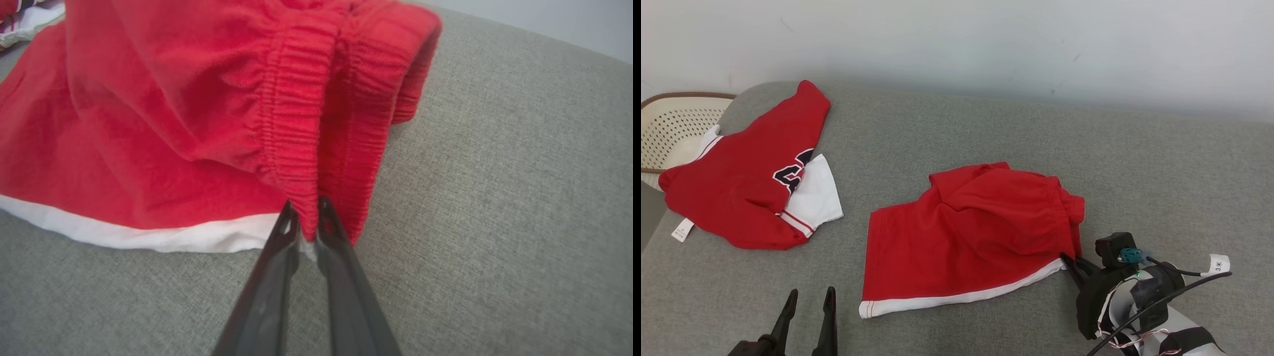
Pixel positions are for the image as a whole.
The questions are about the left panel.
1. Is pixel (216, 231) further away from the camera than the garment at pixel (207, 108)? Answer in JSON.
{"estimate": true}
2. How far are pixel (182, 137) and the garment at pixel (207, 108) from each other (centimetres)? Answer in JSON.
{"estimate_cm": 2.3}
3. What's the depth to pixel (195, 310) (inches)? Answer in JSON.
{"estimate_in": 3.9}
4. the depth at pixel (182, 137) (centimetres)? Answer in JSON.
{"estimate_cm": 10.1}
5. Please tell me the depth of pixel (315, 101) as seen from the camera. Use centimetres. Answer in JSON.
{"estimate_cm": 7.1}
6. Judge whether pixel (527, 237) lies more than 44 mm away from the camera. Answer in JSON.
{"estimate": true}
